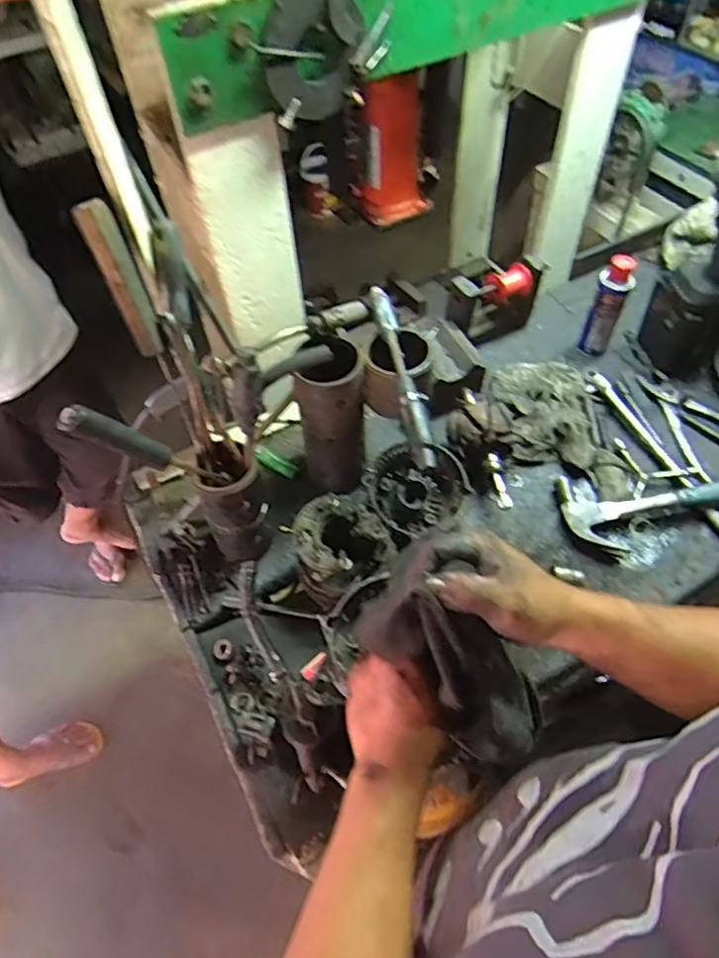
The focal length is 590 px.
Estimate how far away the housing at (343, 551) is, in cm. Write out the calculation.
Edge pixels: (299, 579), (381, 520)
Actual span across the line of sight ≈ 13.1 cm
Span in the image = √((381 − 299)² + (579 − 520)²) = 101 px
Distance = focal length × actual span / span in the image = 590 × 13.1 / 101 = 76.5 cm
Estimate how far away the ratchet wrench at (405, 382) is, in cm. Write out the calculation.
Edge pixels: (377, 286), (430, 469)
Actual span across the line of sight ≈ 22.8 cm
Span in the image = √((430 − 377)² + (469 − 286)²) = 191 px
Distance = focal length × actual span / span in the image = 590 × 22.8 / 191 = 70.4 cm
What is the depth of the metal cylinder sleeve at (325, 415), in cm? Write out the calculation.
Edge pixels: (328, 337), (330, 492)
Actual span across the line of sight ≈ 21.1 cm
Span in the image = √((330 − 328)² + (492 − 337)²) = 155 px
Distance = focal length × actual span / span in the image = 590 × 21.1 / 155 = 80.3 cm
